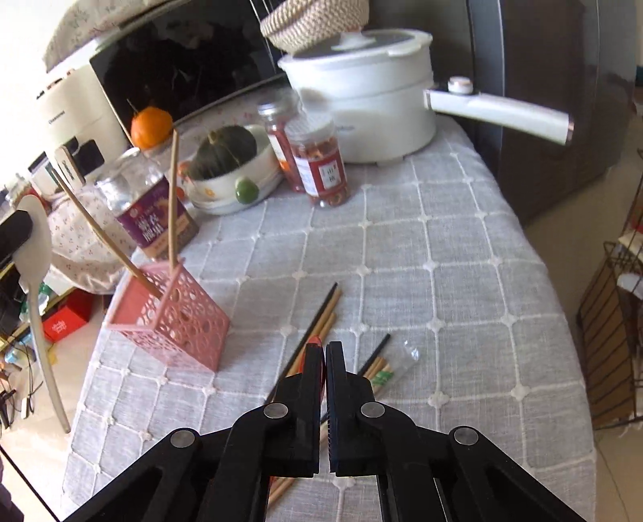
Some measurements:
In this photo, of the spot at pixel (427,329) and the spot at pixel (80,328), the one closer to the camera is the spot at pixel (427,329).
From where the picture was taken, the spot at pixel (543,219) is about 64.3 cm away.
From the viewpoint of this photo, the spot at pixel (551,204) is 63.9 cm away.
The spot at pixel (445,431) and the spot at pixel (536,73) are 58.6 cm apart.
